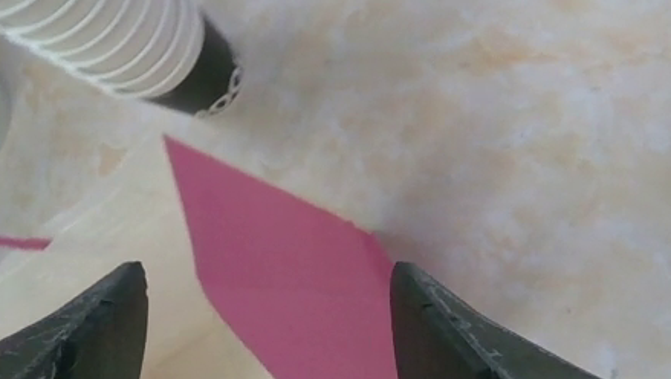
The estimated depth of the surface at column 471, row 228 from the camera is 45.4cm.
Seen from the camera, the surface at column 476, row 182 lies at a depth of 45.8cm.
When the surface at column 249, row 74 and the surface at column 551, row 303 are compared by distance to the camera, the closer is the surface at column 551, row 303.
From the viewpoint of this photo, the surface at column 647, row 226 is 42.3cm away.
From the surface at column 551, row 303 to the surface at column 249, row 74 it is 27.8cm.
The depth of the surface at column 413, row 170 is 47.2cm.
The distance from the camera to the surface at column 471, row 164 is 46.1cm.
